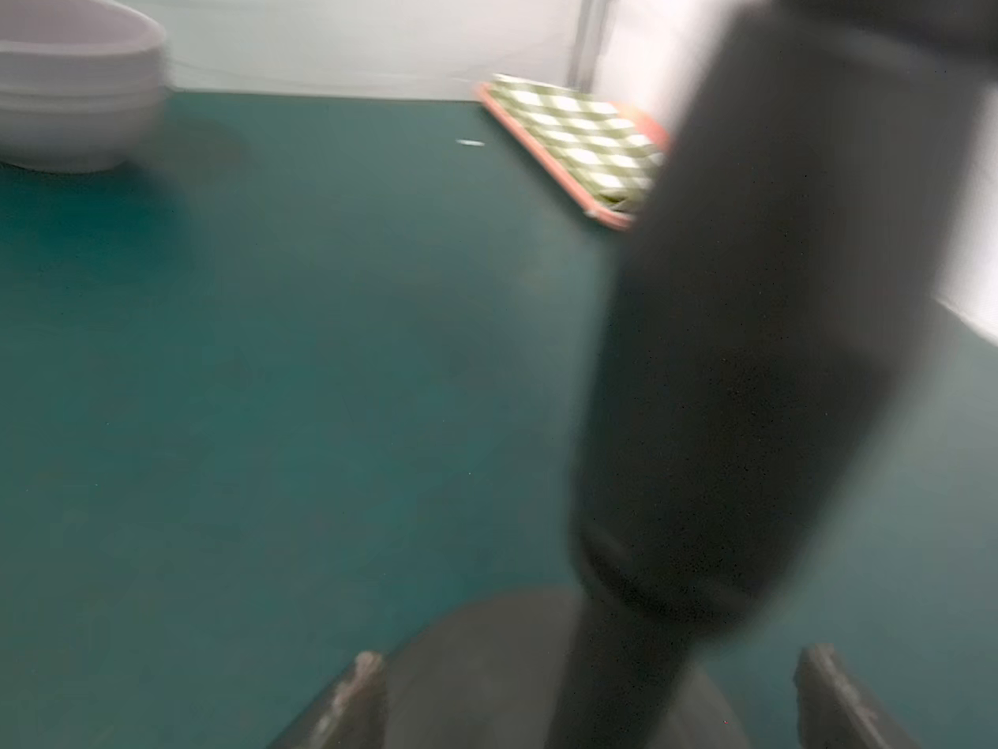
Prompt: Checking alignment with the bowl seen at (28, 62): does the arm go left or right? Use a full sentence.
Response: To line up with the bowl seen at (28, 62), the gripper must shift left.

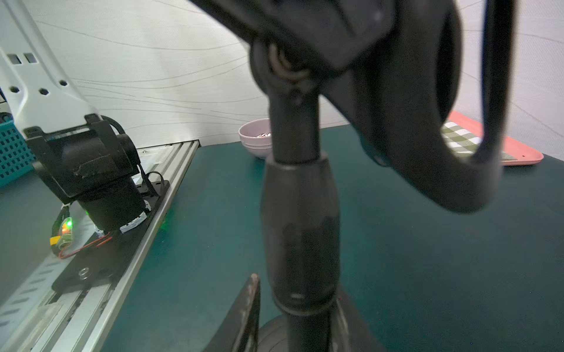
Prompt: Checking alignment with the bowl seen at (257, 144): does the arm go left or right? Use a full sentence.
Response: To line up with the bowl seen at (257, 144), the gripper must shift left.

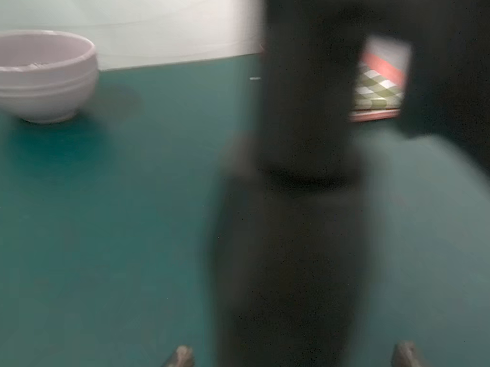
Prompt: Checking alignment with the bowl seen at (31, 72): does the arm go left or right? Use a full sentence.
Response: To line up with the bowl seen at (31, 72), the gripper must shift left.

